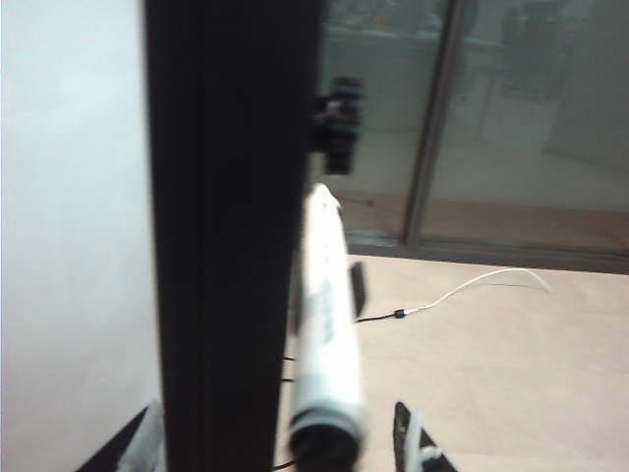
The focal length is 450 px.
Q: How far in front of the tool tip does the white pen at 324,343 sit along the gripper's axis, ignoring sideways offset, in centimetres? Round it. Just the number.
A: 1
